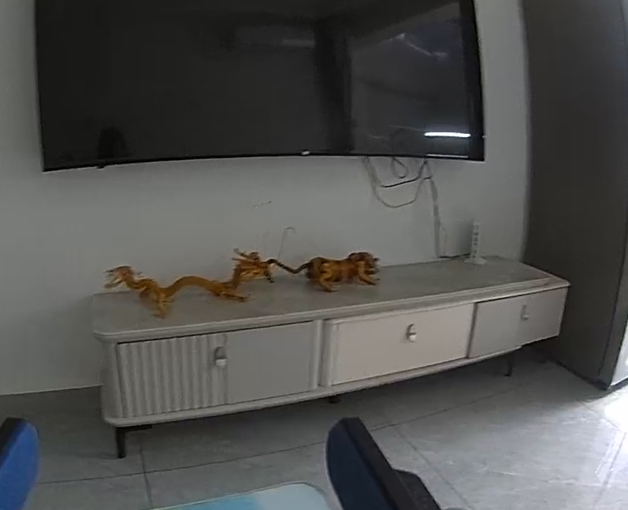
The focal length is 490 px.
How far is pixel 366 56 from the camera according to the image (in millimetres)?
1525

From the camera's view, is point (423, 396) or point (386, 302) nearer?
point (386, 302)

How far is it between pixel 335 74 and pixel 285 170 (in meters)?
0.358

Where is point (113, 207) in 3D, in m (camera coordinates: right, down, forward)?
(-0.580, -0.146, 1.331)

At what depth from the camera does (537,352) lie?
2.089 metres

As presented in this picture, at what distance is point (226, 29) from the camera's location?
1.314 m

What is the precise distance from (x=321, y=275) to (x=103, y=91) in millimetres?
853

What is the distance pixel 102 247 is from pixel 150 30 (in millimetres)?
665

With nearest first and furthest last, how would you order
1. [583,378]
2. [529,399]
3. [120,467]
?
1. [120,467]
2. [529,399]
3. [583,378]

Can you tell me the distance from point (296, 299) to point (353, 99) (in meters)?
0.672

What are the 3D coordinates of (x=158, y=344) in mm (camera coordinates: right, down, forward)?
(-399, 232, 1196)

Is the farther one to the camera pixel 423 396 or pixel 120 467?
pixel 423 396

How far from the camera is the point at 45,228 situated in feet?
4.156

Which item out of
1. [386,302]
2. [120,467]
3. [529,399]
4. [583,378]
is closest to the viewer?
[120,467]

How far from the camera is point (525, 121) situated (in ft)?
6.620

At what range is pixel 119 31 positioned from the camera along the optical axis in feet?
3.878

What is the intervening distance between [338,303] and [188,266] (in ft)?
1.555

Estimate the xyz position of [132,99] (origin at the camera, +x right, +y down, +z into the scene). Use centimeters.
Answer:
(-48.6, -44.6, 124.4)

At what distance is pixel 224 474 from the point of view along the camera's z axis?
4.029 feet

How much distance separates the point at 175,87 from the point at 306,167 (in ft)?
1.648

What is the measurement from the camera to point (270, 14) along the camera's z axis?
1.361 metres

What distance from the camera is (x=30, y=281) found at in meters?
1.282
